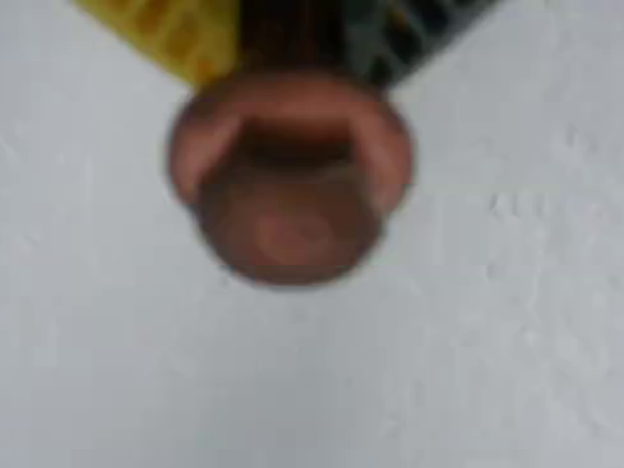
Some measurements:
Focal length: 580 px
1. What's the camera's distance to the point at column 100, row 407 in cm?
roughly 24.5cm
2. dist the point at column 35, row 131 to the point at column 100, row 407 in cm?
roughly 12.5cm
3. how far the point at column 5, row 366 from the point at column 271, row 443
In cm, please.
roughly 11.6cm
